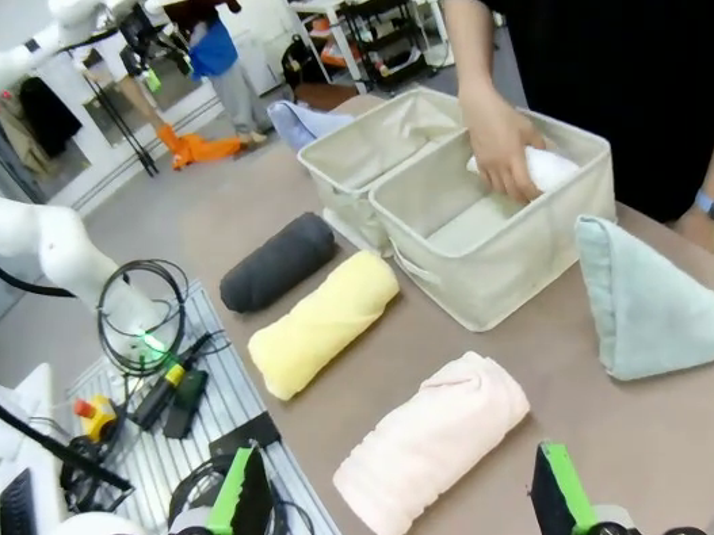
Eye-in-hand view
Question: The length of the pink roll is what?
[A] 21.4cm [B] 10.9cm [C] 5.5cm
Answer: A

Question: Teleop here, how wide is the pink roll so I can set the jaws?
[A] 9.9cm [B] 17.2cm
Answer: A

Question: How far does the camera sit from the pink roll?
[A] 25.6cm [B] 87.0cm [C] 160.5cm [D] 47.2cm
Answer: D

